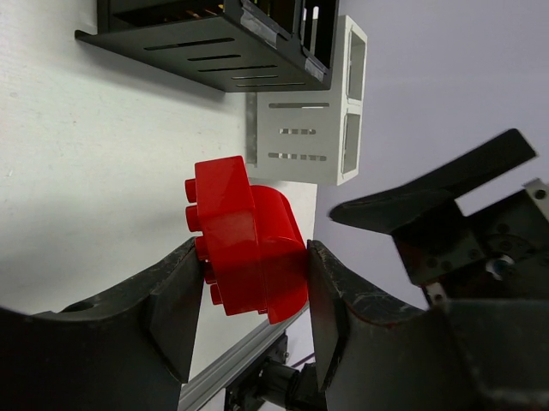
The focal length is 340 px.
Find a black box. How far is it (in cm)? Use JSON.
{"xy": [226, 44], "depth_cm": 22.7}
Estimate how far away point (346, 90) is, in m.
0.388
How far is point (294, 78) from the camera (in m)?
0.304
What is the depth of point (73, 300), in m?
0.262
